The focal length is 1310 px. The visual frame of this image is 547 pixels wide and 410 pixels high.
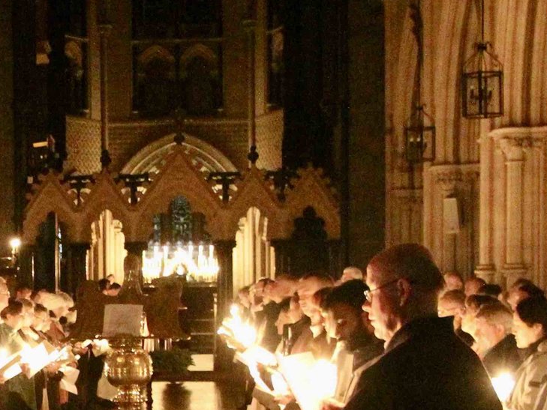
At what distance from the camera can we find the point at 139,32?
129 ft

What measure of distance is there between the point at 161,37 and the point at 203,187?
17418 millimetres

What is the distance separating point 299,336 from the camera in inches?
357

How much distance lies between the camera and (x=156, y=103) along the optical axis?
128 feet

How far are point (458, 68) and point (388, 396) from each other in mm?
16442

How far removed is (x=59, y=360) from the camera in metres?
12.0

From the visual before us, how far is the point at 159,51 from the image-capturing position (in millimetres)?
39346

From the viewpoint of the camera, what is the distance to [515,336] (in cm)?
756

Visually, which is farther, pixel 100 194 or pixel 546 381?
pixel 100 194

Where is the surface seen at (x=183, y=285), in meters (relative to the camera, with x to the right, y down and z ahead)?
(-1.52, 1.37, 22.13)

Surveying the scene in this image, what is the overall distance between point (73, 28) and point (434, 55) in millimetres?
18945

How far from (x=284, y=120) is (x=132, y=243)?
11.7 m

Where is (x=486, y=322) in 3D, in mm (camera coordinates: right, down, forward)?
(1150, 642, 7210)

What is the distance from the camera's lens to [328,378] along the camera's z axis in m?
5.10

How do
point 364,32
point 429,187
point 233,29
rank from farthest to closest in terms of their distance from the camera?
point 233,29, point 364,32, point 429,187

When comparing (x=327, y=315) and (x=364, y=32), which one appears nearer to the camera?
(x=327, y=315)

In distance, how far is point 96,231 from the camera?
29134mm

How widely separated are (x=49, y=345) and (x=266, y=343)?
2010 mm

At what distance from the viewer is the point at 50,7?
34.8m

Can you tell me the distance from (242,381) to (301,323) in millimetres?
11151

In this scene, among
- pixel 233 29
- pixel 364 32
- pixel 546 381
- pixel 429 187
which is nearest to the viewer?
pixel 546 381

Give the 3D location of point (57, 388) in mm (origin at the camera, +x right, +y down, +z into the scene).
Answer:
(-2337, 1987, 13997)

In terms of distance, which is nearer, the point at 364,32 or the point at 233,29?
the point at 364,32
